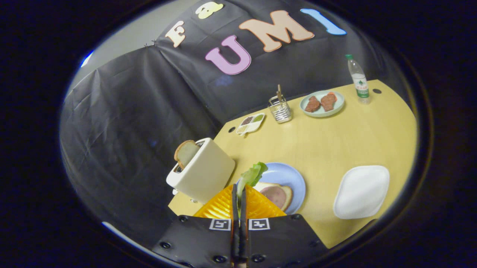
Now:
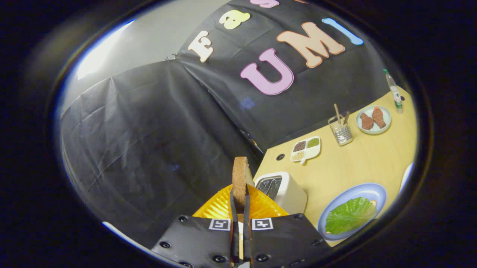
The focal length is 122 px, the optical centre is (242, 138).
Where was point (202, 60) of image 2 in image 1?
[175, 45]
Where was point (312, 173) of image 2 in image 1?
[246, 145]
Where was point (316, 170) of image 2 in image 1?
[250, 142]
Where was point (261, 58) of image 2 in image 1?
[223, 43]
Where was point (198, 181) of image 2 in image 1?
[161, 149]
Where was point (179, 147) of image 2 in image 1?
[147, 121]
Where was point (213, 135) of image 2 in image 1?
[177, 110]
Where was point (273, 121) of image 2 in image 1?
[231, 98]
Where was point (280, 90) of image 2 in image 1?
[238, 70]
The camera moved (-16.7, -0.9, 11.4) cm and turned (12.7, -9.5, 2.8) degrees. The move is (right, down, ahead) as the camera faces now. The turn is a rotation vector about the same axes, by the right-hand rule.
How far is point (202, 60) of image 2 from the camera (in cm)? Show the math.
Match in image 1: (175, 45)
Lens distortion: too large to triangulate
Depth ≈ 76.3 cm
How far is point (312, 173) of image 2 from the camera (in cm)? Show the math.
Match in image 1: (246, 145)
Lens distortion: too large to triangulate
Depth ≈ 41.7 cm
